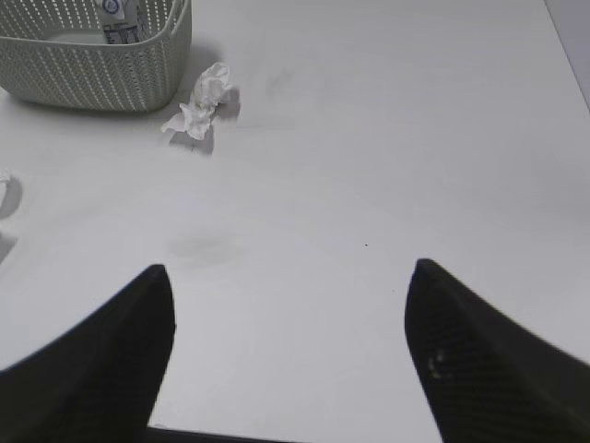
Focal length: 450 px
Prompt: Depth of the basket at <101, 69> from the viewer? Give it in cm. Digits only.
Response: 40.3

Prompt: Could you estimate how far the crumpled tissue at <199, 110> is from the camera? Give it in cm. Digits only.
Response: 45.2

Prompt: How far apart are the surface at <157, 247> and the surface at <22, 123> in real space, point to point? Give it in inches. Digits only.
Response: 8.6

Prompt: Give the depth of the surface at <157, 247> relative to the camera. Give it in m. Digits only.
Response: 0.374

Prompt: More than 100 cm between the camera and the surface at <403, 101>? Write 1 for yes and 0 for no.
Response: 0

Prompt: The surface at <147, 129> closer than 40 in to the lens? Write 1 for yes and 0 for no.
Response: 1

